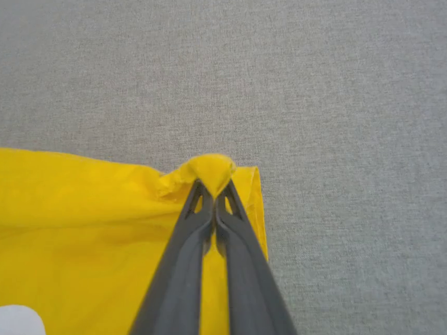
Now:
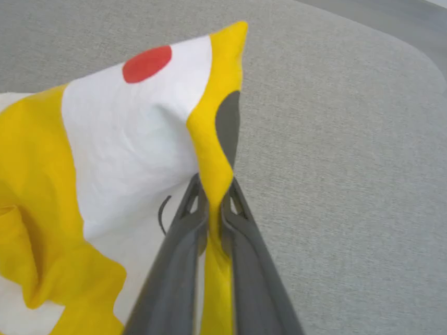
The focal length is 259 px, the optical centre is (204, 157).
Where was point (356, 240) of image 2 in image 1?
[425, 136]
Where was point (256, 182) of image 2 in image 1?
[271, 112]
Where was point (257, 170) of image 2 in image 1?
[268, 99]
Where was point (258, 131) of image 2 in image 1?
[258, 60]
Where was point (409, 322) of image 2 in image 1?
out of view
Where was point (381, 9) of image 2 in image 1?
out of view
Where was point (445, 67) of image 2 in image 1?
out of view
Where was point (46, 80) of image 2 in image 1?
[41, 95]
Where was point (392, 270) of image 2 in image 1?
out of view
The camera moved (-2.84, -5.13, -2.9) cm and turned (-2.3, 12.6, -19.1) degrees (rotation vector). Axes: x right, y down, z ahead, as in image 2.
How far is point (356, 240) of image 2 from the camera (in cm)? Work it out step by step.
Same point in image 1: (425, 136)
Lens distortion: too large to triangulate
Depth: about 22.4 cm
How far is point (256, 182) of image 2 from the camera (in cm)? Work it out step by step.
Same point in image 1: (271, 112)
Lens distortion: small
With the camera's turn undone = (271, 112) rotated by (2.3, -12.6, 19.1) degrees = (226, 118)
Parallax in y = 118 - 182 = -64 px
Pixels from centre = 118 - 157 = -39 px
Depth = (focal length * move down - pixels from centre * move ahead) / parallax = (259 * (-5.13) - (-39) * (-2.9)) / (-64) = (-1328.67 - 113.1) / (-64) = -1441.77 / (-64) = 22.5 cm
